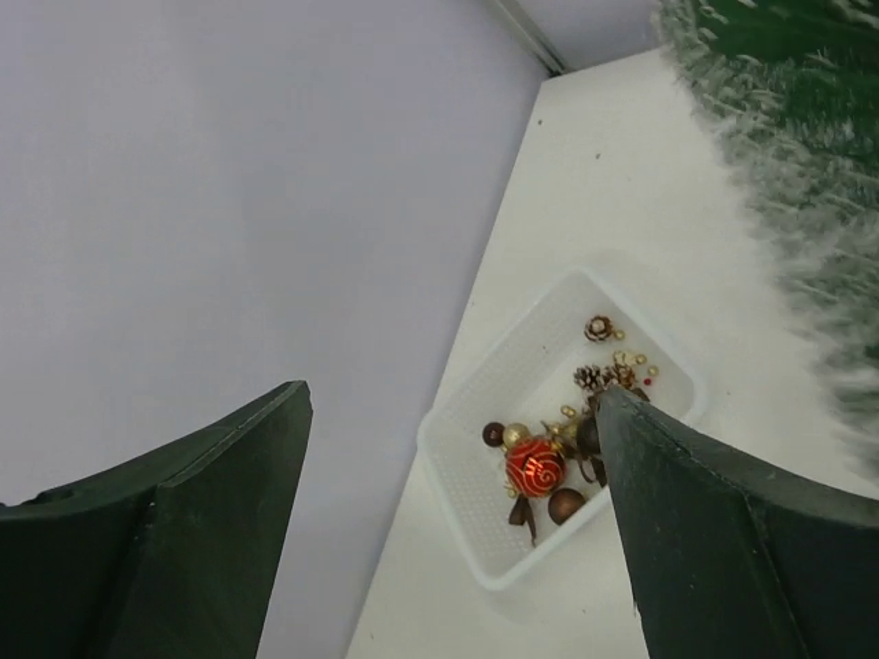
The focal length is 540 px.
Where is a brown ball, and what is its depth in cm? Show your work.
Position in the image: (566, 500)
Edges: (551, 516), (576, 491)
Apparent size = sqrt((576 - 551)^2 + (516 - 491)^2) = 35 px
Real size: about 4.3 cm
Distance from the camera = focal length * real size / apparent size = 540 * 4.3 / 35 = 66.3 cm
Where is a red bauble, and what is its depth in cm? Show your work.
Position in the image: (536, 466)
Edges: (515, 445), (553, 489)
Apparent size = sqrt((553 - 515)^2 + (489 - 445)^2) = 58 px
Real size: about 7.0 cm
Distance from the camera = focal length * real size / apparent size = 540 * 7.0 / 58 = 65.2 cm
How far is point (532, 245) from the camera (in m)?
0.90
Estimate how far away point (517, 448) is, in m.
0.69
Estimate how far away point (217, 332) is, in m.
0.70
